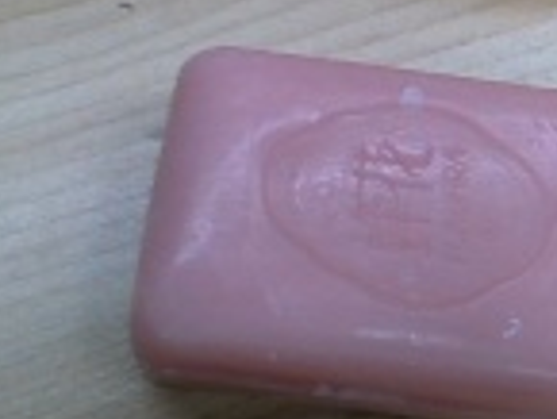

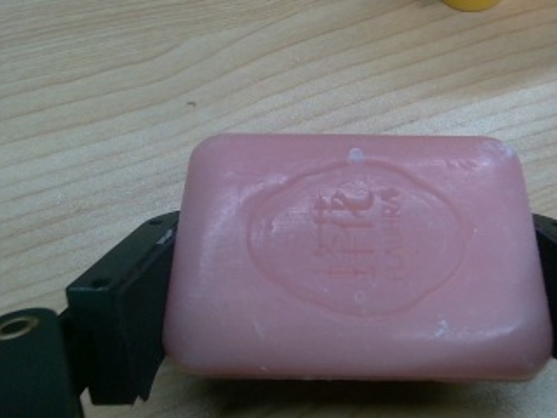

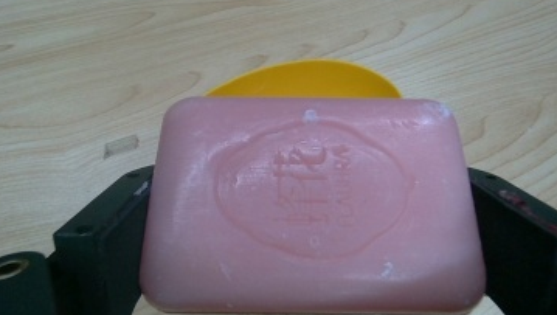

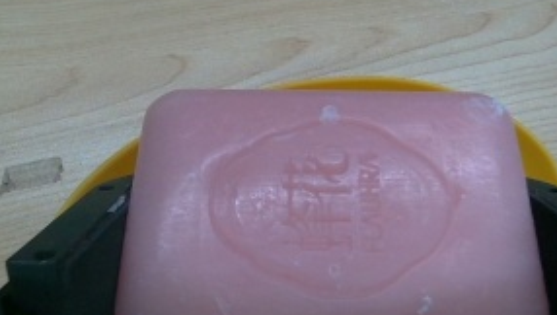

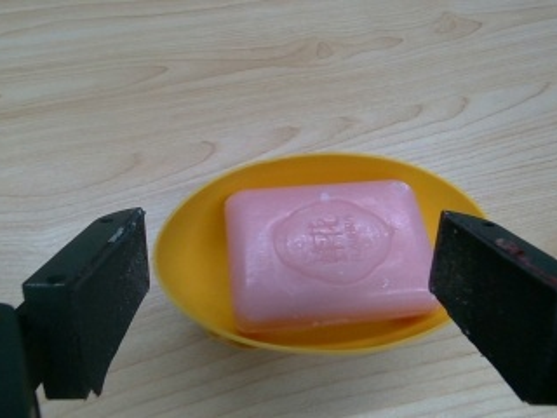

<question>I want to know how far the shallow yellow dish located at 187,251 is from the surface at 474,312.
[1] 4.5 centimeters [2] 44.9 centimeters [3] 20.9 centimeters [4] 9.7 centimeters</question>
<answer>4</answer>
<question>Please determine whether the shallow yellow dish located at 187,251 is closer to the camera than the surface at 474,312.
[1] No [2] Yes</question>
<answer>1</answer>
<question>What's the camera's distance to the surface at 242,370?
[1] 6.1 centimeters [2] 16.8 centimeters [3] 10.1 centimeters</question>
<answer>2</answer>
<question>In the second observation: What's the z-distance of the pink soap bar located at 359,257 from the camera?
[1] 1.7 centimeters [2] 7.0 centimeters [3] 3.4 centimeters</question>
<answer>2</answer>
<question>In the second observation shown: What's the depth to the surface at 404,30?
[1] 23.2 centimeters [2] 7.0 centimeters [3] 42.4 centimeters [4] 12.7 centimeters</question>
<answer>4</answer>
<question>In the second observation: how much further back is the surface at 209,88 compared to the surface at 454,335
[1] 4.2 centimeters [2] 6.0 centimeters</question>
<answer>2</answer>
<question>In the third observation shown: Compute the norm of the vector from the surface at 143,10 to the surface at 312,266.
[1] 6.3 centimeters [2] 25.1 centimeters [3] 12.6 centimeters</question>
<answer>2</answer>
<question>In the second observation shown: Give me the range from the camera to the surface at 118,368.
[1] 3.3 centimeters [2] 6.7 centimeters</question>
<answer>2</answer>
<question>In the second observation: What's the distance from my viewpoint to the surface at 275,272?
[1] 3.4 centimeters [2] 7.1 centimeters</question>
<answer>2</answer>
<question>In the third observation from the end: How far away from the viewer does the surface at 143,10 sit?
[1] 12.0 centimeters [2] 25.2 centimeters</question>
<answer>2</answer>
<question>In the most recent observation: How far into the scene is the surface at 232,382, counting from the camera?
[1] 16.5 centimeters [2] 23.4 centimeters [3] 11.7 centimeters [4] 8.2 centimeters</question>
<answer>1</answer>
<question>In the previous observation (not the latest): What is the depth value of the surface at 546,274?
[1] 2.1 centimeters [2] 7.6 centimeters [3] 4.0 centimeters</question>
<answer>2</answer>
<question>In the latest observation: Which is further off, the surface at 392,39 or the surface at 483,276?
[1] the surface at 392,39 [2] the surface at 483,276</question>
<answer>1</answer>
